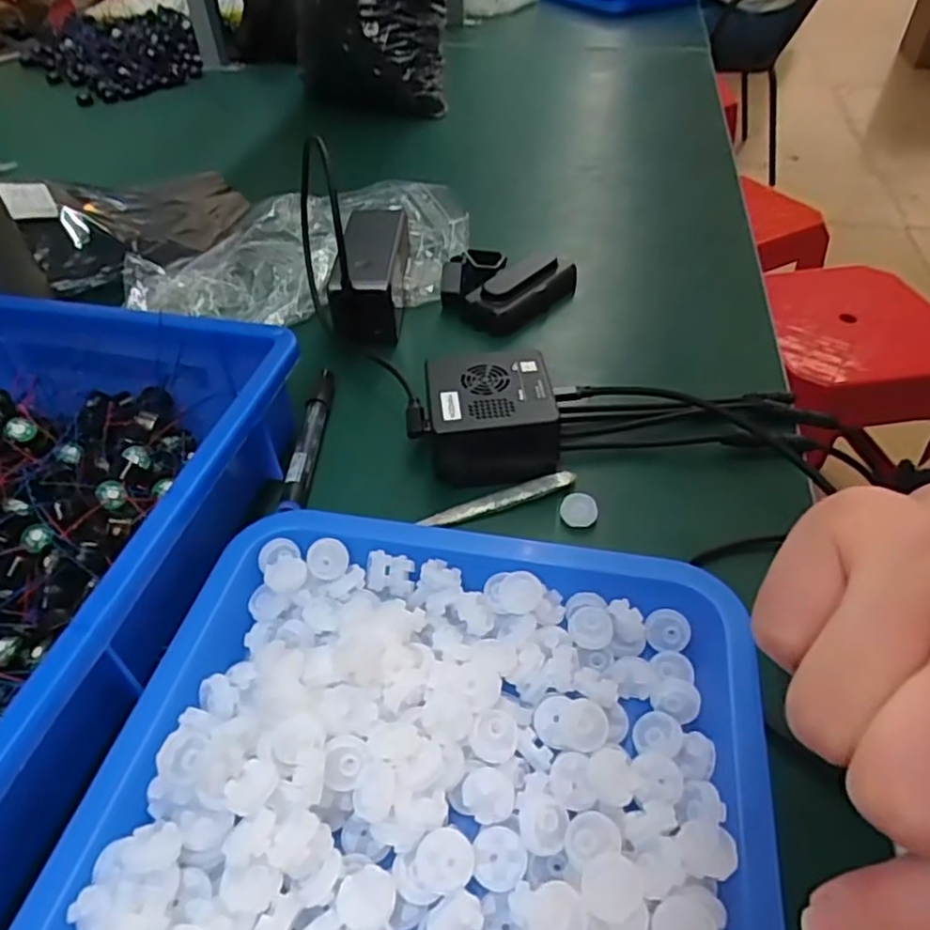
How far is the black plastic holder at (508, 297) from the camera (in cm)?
55.9
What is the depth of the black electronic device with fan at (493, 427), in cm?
41.4
